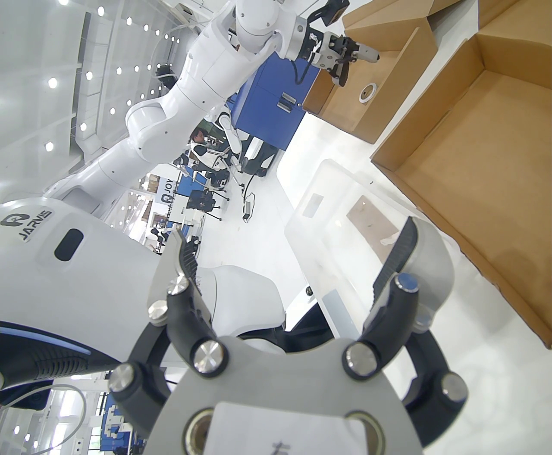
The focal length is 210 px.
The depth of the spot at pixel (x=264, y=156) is 303 cm.
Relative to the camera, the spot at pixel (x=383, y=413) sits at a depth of 5 cm.
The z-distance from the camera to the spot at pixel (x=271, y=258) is 227 cm.
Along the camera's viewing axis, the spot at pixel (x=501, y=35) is 22 cm out.
